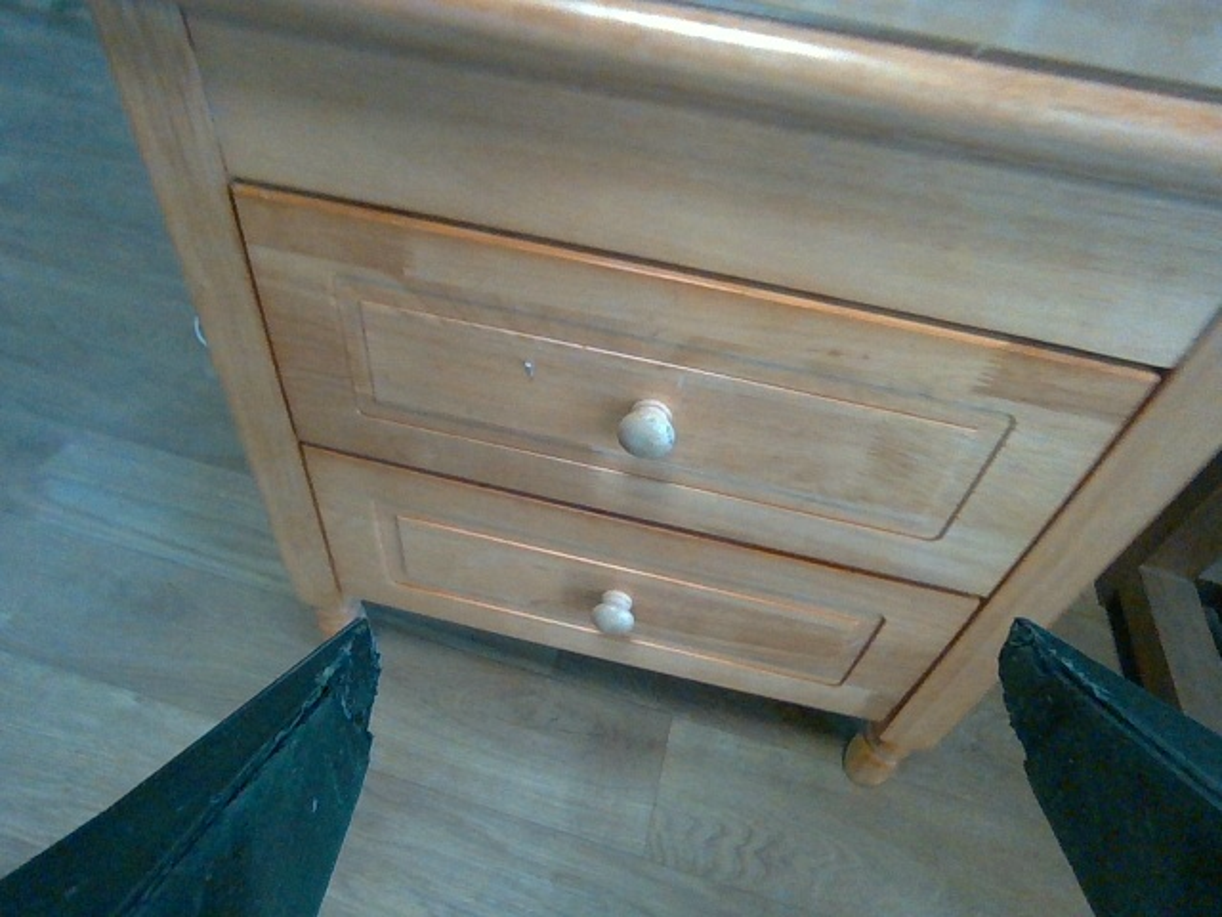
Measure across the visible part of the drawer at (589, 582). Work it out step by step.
True size ≈ 36.7 cm
Edges: (325, 522), (930, 660)
Size in pixels = √((930 − 325)² + (660 − 522)²) = 621 px
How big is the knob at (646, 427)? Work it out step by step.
True size ≈ 2.5 cm
Edges: (646, 400), (646, 457)
Size in pixels = 457 − 400 = 57 px
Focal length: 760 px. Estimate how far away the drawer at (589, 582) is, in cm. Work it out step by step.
Depth = focal length × true size ÷ size in pixels = 760 × 36.7 ÷ 621 = 44.9 cm
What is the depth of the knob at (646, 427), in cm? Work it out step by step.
Depth = focal length × true size ÷ size in pixels = 760 × 2.5 ÷ 57 = 33.3 cm
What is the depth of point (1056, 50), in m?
0.221
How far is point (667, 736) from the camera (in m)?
0.593
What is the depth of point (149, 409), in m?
0.783
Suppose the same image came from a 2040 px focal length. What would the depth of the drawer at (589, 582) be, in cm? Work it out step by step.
Depth = focal length × true size ÷ size in pixels = 2040 × 36.7 ÷ 621 = 120.6 cm
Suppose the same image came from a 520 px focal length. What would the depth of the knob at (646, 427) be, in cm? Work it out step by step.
Depth = focal length × true size ÷ size in pixels = 520 × 2.5 ÷ 57 = 22.8 cm
